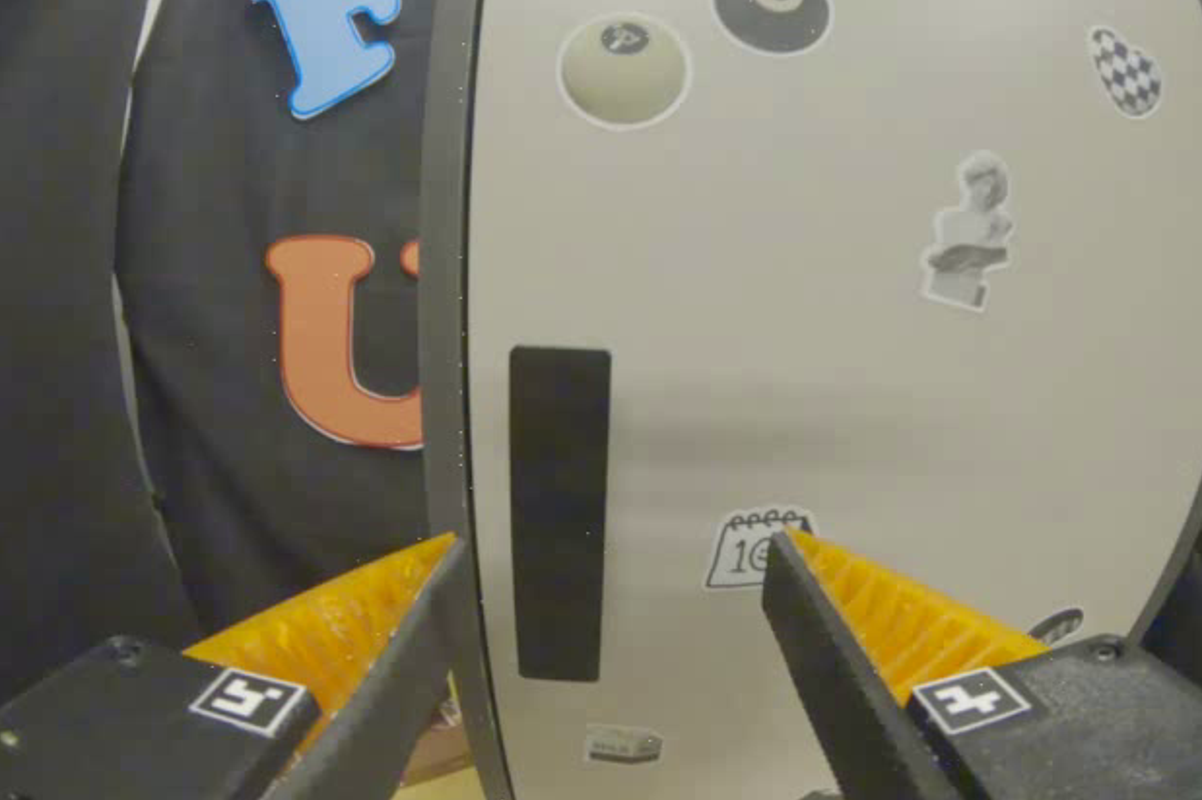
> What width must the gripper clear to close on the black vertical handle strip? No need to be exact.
3 cm
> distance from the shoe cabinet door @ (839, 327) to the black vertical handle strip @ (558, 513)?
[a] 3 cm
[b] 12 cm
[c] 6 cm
[b]
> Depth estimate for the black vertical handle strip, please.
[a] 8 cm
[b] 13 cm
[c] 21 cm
[c]
